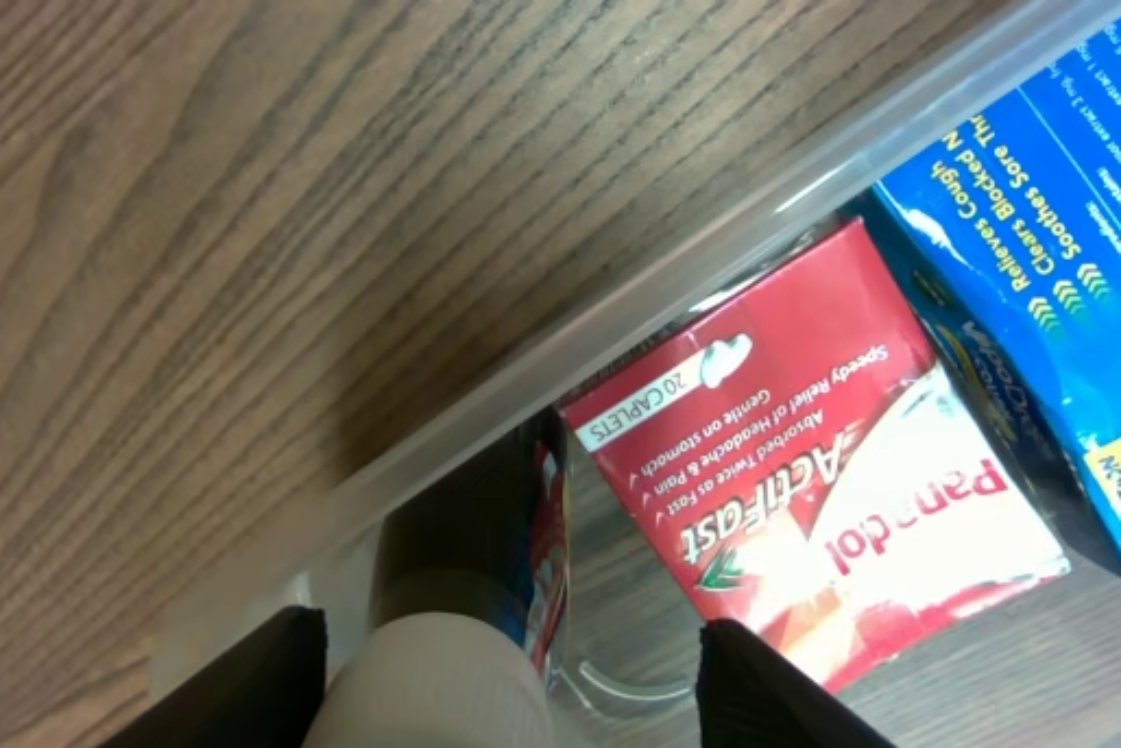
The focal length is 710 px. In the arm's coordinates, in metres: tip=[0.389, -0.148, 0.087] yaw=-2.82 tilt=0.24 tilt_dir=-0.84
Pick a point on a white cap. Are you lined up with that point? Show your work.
White cap: pixel (435, 712)
Spot straight below the gripper: (500, 644)
Gap right in the image ~ -0.005 m
Gap up in the image ~ 0.004 m
Image right, in the arm's axes = (cos(yaw), sin(yaw)) = (cos(-2.82), sin(-2.82)) = (-0.949, -0.316)
Image up, in the arm's axes = (-sin(yaw), cos(yaw)) = (0.316, -0.949)
Move = gap right * image right + gap up * image up = -0.005 * (-0.949, -0.316) + 0.004 * (0.316, -0.949) = (0.006, -0.002) m
New position = tip + move = (0.389, -0.148) + (0.006, -0.002) = (0.395, -0.150) m
Length of the move = sqrt(0.006**2 + (-0.002)**2) = 0.006 m
Lined up (within 0.02 m)? 0.006 < 0.02, so yes
